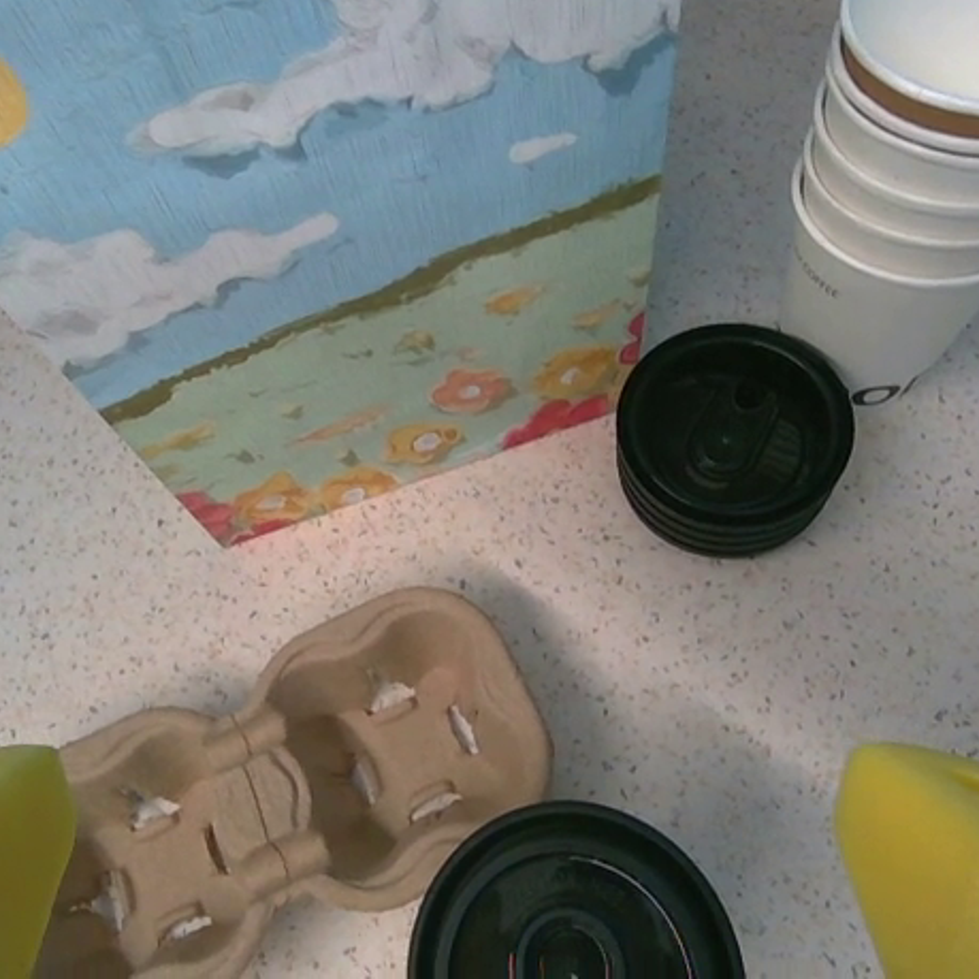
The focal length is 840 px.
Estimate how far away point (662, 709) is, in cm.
33.6
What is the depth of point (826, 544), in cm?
35.6
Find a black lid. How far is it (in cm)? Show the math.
Location: (566, 888)
Endpoints: (429, 890), (711, 890)
Size in the image = 711 - 429 = 282 px
Actual size: about 7.6 cm
Depth = focal length * actual size / size in the image = 840 * 7.6 / 282 = 22.6 cm
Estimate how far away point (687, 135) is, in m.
0.480
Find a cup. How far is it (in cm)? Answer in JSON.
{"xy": [877, 323], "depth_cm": 31.1}
